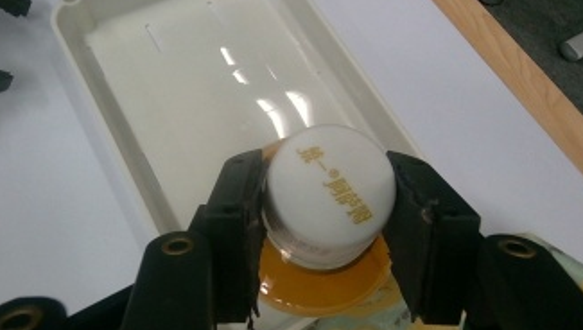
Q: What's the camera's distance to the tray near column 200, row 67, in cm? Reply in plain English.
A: The distance from the camera to the tray near column 200, row 67 is 34.9 centimetres.
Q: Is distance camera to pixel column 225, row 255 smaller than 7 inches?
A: Yes
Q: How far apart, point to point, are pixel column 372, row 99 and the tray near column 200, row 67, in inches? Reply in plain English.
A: From pixel column 372, row 99 to the tray near column 200, row 67 it is 6.1 inches.
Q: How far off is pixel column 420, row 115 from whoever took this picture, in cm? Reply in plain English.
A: Pixel column 420, row 115 is at a depth of 36.4 centimetres.
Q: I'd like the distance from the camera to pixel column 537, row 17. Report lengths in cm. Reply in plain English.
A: From the viewpoint of this photo, pixel column 537, row 17 is 126.5 centimetres away.
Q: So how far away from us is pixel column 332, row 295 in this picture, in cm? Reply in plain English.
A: The distance from the camera to pixel column 332, row 295 is 10.8 centimetres.
